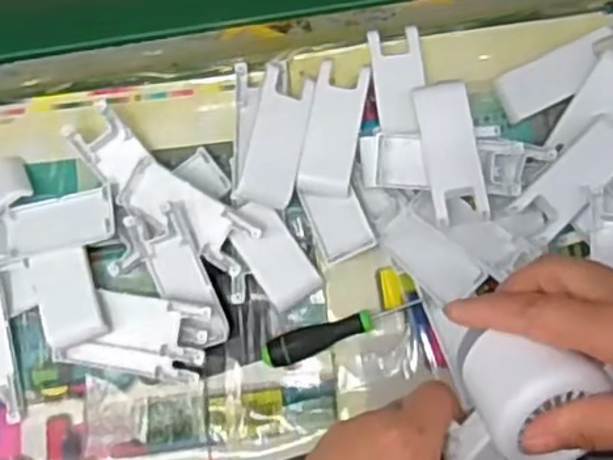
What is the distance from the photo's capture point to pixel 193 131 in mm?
592

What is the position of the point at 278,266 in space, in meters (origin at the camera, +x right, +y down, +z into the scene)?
(-0.018, 0.025, 0.562)

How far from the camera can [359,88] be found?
564mm

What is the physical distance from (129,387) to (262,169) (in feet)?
0.596

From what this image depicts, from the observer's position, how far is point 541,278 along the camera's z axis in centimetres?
34.3

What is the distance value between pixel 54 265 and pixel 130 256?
0.168 ft

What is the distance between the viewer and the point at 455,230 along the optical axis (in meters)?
0.565

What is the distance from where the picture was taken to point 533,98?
559mm

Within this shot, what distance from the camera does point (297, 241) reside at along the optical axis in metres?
0.574

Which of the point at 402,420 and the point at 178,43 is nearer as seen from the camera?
the point at 402,420

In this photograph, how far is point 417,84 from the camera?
0.557 m

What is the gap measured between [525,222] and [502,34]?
0.477 feet

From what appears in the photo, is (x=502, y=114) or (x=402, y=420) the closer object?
(x=402, y=420)

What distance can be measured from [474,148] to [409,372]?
168mm

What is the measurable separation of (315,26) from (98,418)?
0.326 meters

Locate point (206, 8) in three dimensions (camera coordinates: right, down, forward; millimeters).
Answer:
(-101, -228, 794)

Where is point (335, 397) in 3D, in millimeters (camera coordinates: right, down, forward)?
(23, 119, 566)

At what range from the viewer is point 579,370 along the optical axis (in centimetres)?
32.0

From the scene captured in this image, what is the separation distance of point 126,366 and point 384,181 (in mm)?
225

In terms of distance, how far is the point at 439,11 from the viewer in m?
0.577
